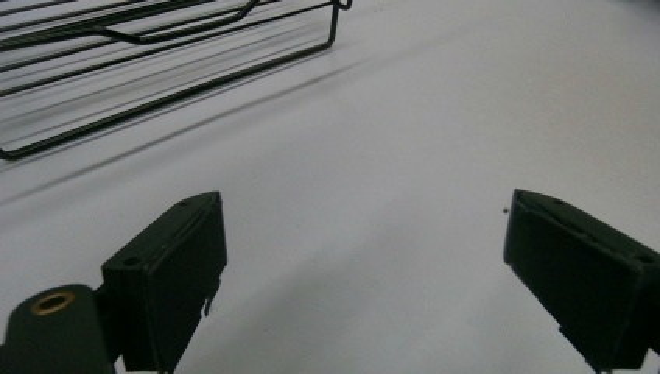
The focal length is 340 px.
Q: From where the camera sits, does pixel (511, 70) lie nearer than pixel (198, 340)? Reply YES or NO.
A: NO.
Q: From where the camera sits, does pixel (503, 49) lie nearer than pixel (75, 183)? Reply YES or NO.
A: NO.
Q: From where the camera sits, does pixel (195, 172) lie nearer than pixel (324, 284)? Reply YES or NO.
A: NO.
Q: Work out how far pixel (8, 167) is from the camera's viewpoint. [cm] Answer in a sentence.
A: The camera depth at pixel (8, 167) is 16.2 cm.
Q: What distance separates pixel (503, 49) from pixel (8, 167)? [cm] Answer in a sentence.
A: distance from pixel (503, 49) to pixel (8, 167) is roughly 31.8 cm
